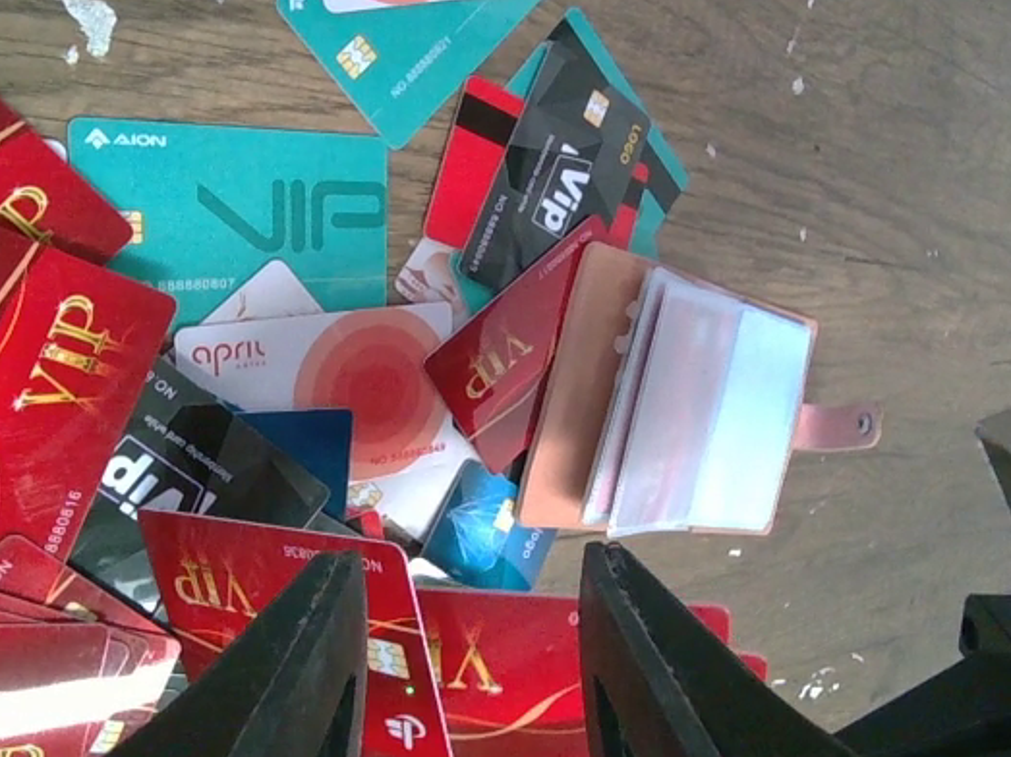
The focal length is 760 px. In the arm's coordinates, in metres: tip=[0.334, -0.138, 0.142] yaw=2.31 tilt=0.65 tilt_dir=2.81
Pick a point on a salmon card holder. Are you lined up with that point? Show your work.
Salmon card holder: pixel (675, 408)
Spot straight below the gripper: (211, 397)
Error right in the image ~ 0.166 m
Error up in the image ~ -0.027 m
Image right, in the arm's axes = (cos(yaw), sin(yaw)) = (cos(2.31), sin(2.31)) = (-0.674, 0.739)
Image up, in the arm's axes = (-sin(yaw), cos(yaw)) = (-0.739, -0.674)
Move = error right * image right + error up * image up = 0.166 * (-0.674, 0.739) + (-0.027) * (-0.739, -0.674) = (-0.092, 0.141) m
Target = tip + move = (0.334, -0.138) + (-0.092, 0.141) = (0.242, 0.003) m
Length of the move = sqrt((-0.092)**2 + 0.141**2) = 0.168 m
Lined up (within 0.02 m)? 0.168 >= 0.02, so no
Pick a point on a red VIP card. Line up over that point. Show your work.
Red VIP card: pixel (12, 396)
Spot straight below the gripper: (211, 397)
Error right in the image ~ -0.045 m
Error up in the image ~ 0.007 m
Image right, in the arm's axes = (cos(yaw), sin(yaw)) = (cos(2.31), sin(2.31)) = (-0.674, 0.739)
Image up, in the arm's axes = (-sin(yaw), cos(yaw)) = (-0.739, -0.674)
Move = error right * image right + error up * image up = -0.045 * (-0.674, 0.739) + 0.007 * (-0.739, -0.674) = (0.025, -0.038) m
Target = tip + move = (0.334, -0.138) + (0.025, -0.038) = (0.359, -0.176) m
Length of the move = sqrt(0.025**2 + (-0.038)**2) = 0.045 m
Already lined up (within 0.02 m)? 0.045 >= 0.02, so no
